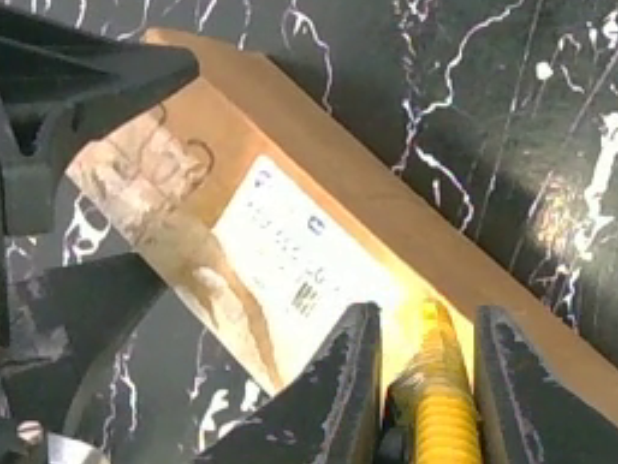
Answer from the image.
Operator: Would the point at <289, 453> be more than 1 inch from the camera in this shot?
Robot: yes
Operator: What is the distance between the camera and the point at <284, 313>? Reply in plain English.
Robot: The distance from the camera to the point at <284, 313> is 13.0 inches.
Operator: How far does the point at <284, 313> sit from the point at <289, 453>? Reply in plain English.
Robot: The estimated distance from the point at <284, 313> to the point at <289, 453> is 9.5 inches.
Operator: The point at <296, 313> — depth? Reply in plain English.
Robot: The image puts the point at <296, 313> at a depth of 12.8 inches.
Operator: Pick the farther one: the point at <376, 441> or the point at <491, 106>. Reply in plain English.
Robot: Between the point at <376, 441> and the point at <491, 106>, the one lying at greater depth is the point at <491, 106>.
